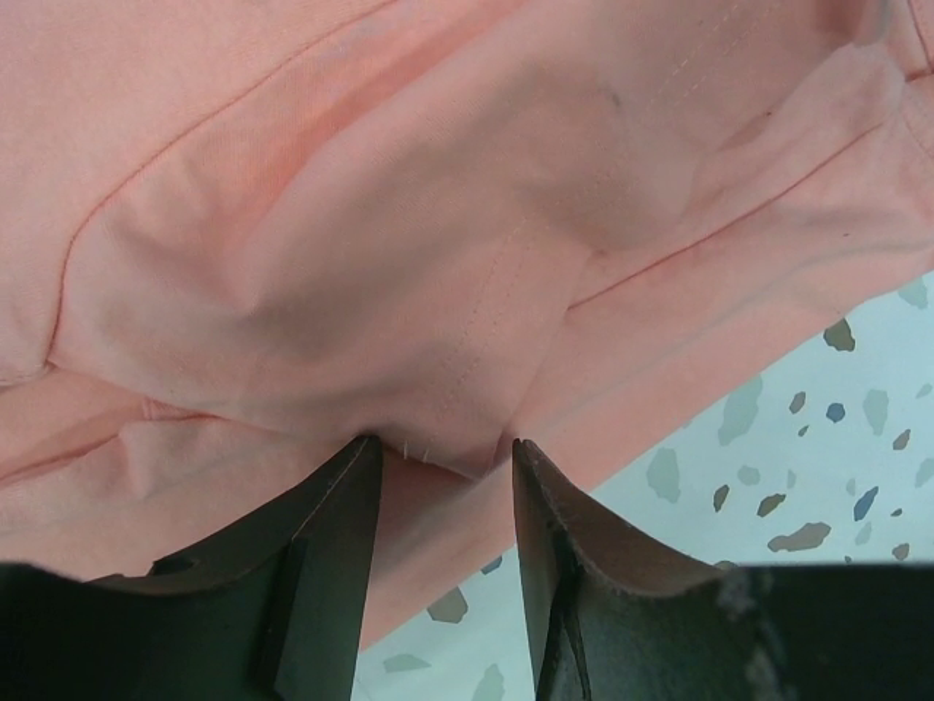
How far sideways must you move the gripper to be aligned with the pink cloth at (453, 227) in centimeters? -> 0.3 to the right
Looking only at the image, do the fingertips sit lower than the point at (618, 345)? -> yes
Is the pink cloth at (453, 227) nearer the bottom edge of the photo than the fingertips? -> no
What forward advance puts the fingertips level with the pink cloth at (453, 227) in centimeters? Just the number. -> 2.7
